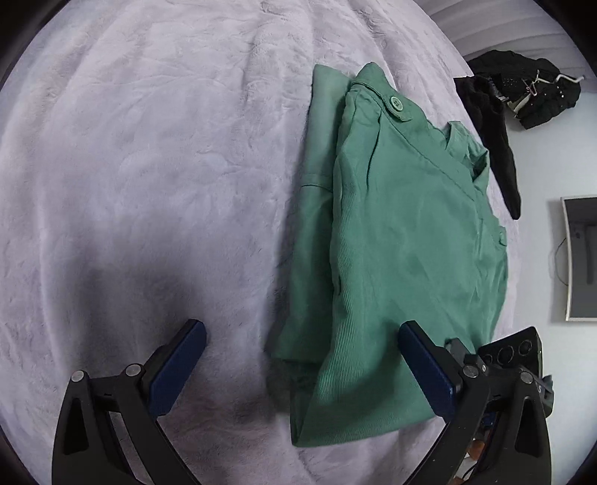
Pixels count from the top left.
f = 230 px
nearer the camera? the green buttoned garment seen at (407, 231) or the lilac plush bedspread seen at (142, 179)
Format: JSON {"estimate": "lilac plush bedspread"}
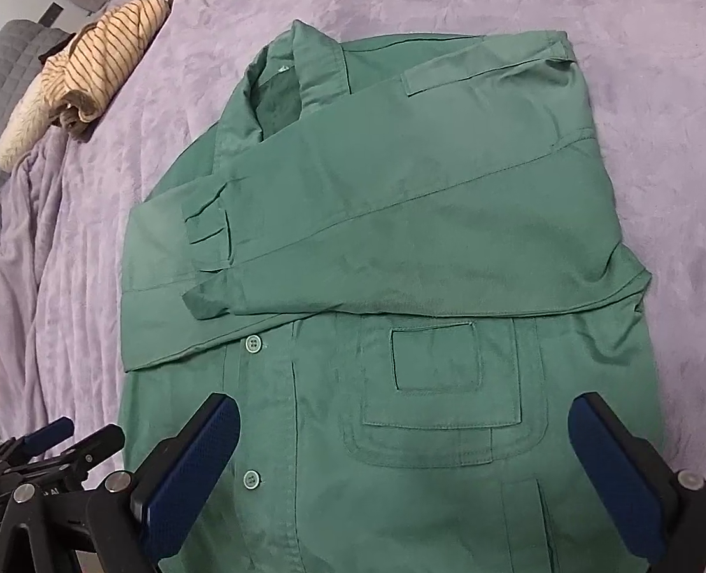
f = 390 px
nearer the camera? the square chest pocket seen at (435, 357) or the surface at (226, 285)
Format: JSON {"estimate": "square chest pocket seen at (435, 357)"}
